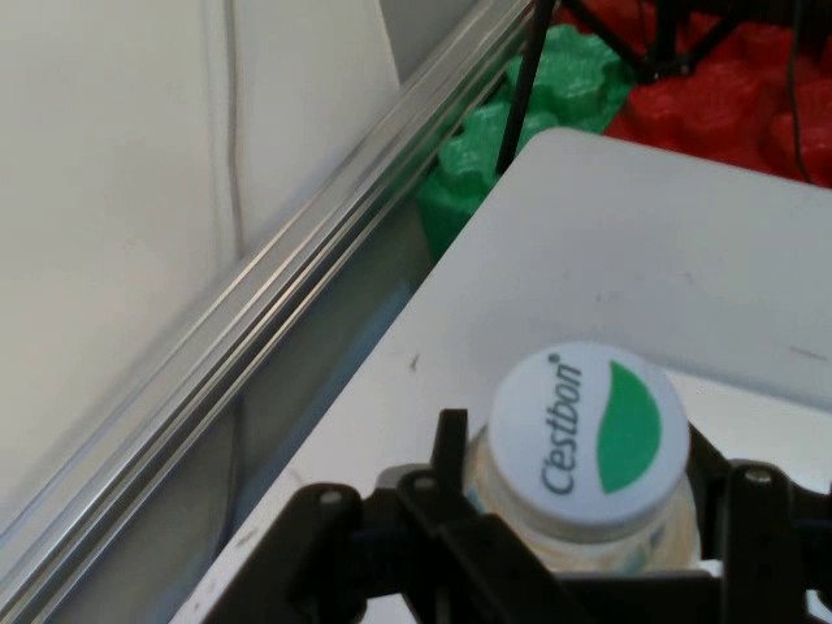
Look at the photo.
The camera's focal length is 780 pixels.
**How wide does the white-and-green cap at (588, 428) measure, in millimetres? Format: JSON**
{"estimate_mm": 37}

